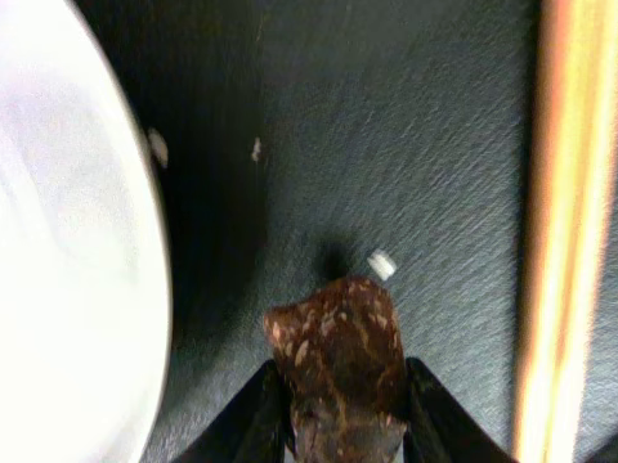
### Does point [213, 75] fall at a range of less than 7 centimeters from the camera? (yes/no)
no

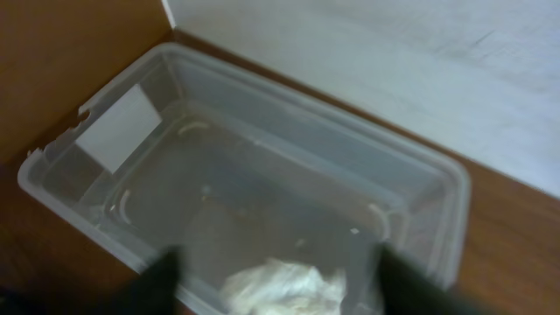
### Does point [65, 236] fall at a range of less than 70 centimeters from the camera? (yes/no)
yes

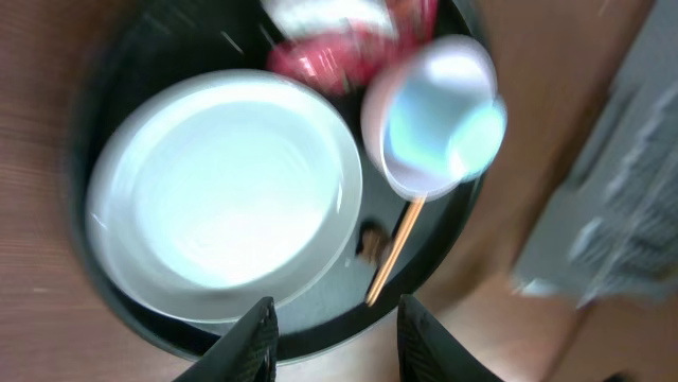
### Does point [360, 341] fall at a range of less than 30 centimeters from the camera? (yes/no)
no

